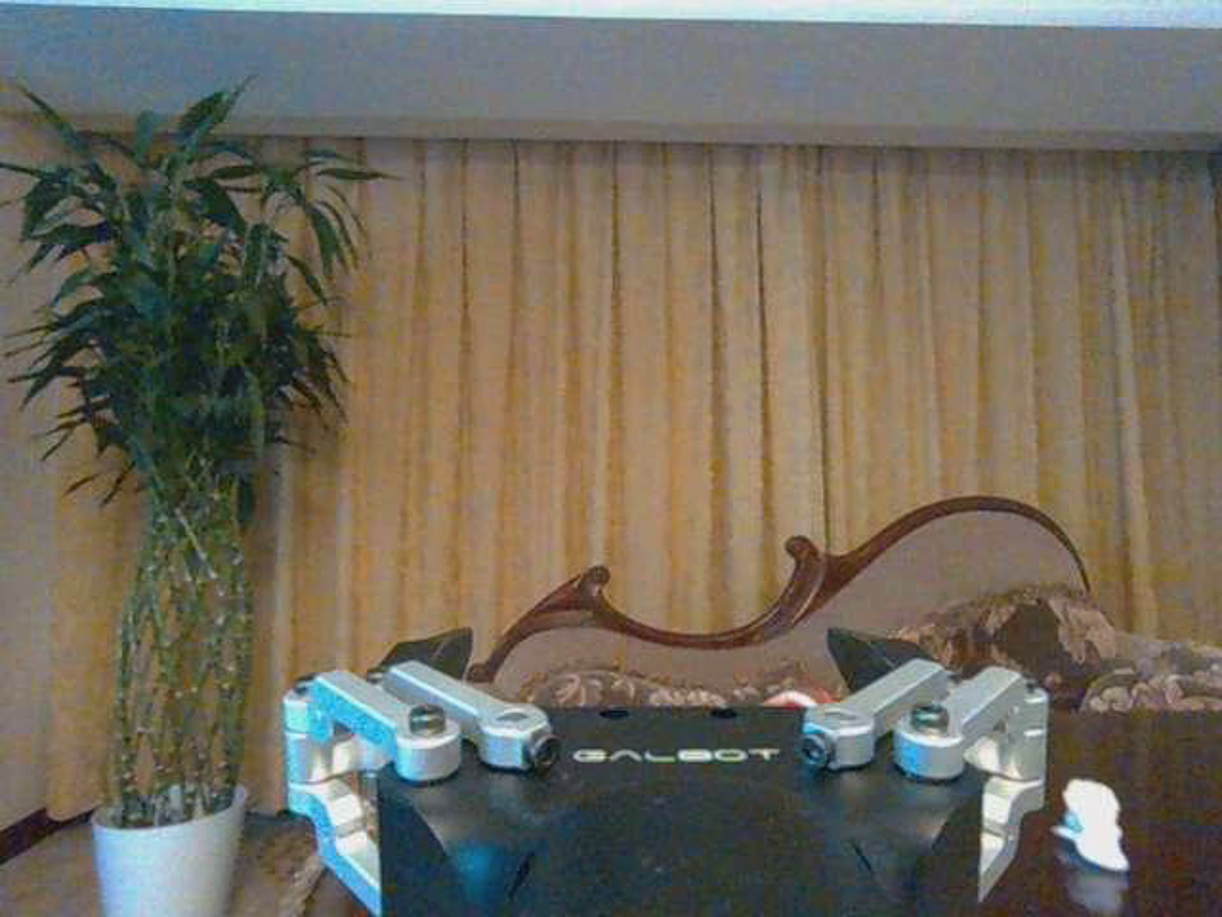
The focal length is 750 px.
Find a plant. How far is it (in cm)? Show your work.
Position in the image: (180, 333)
Endpoints: (188, 109), (213, 810)
Size in pixels = sqrt((213 - 188)^2 + (810 - 109)^2) = 701 px
True size: about 169.3 cm
Distance from the camera = focal length * true size / size in pixels = 750 * 169.3 / 701 = 181.1 cm
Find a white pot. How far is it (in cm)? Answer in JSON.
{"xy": [172, 870], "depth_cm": 170.6}
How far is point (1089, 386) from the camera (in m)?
2.688
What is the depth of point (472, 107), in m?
2.343
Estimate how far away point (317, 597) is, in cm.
251.0
